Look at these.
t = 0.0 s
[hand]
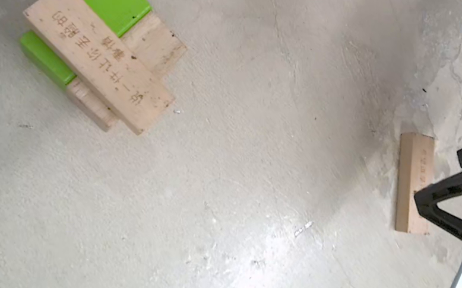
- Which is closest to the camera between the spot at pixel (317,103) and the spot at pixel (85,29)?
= spot at pixel (85,29)
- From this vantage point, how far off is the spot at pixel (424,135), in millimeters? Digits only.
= 332
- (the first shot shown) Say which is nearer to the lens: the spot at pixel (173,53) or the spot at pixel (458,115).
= spot at pixel (173,53)
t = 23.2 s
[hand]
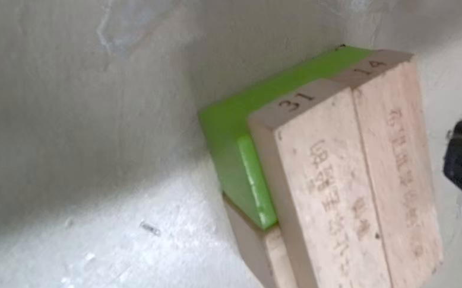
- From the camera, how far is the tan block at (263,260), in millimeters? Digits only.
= 128
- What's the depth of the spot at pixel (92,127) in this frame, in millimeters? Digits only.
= 121
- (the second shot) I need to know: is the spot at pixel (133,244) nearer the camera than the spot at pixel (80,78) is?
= no
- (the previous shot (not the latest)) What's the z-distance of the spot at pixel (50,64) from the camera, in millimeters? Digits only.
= 215
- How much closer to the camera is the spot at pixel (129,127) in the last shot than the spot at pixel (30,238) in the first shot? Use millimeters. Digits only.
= 113
